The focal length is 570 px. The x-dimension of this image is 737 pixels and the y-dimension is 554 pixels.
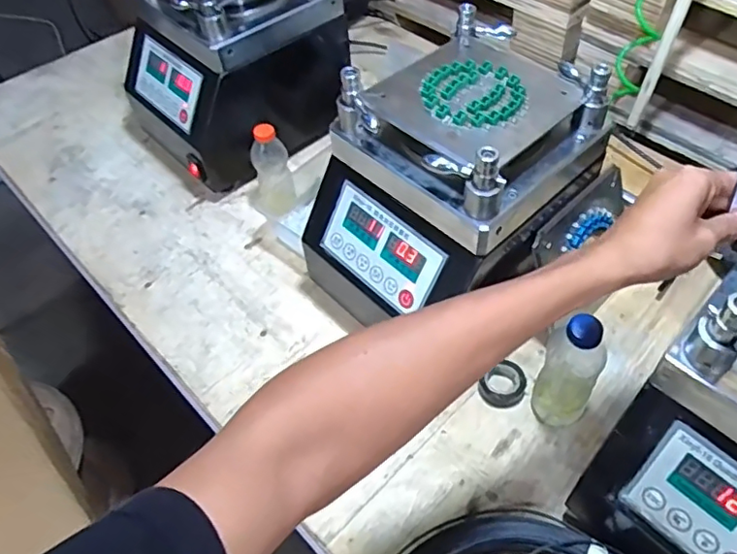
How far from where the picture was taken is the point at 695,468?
43.5 cm

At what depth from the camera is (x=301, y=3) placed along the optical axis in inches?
31.34

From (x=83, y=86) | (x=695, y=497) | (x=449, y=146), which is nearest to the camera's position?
(x=695, y=497)

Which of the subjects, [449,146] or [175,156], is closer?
[449,146]

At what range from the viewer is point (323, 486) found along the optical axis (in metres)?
0.324

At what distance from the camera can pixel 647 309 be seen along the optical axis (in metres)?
0.717

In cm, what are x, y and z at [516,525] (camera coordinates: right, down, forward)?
(13.9, 23.1, 54.3)

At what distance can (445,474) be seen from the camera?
615 millimetres

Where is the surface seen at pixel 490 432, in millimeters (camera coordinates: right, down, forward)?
(135, 171, 638)

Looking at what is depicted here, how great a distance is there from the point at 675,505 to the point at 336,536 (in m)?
0.316

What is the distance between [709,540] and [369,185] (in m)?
0.430

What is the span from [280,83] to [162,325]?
0.461 m

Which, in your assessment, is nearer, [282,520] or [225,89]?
[282,520]

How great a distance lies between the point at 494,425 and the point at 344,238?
266mm

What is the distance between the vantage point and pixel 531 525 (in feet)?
1.776

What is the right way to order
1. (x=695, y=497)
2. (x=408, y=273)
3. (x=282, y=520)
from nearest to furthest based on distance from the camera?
(x=282, y=520)
(x=695, y=497)
(x=408, y=273)

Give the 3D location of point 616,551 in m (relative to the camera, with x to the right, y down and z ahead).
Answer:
(0.228, 0.252, 0.530)

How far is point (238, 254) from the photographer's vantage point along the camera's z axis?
32.03 inches

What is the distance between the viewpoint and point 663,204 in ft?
1.319

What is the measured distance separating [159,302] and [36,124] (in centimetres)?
51.7

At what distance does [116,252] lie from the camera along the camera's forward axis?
33.41 inches

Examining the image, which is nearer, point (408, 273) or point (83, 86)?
point (408, 273)

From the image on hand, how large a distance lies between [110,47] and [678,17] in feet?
3.424
